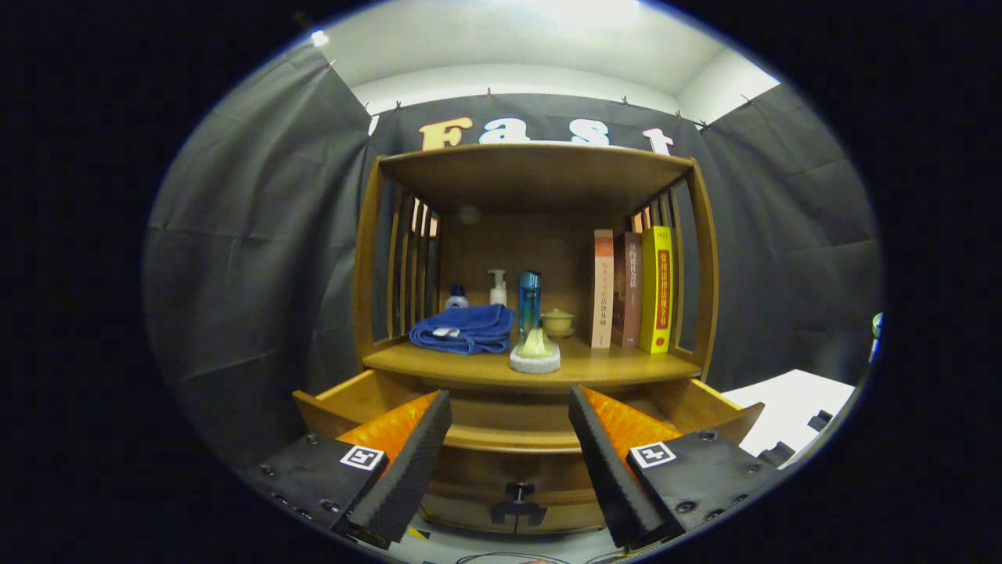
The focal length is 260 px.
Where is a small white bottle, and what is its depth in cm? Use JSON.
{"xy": [457, 300], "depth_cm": 69.4}
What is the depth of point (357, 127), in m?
1.050
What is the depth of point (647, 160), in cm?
35.2
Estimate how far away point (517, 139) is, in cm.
110.0
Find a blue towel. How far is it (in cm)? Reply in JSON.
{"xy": [481, 323], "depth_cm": 49.8}
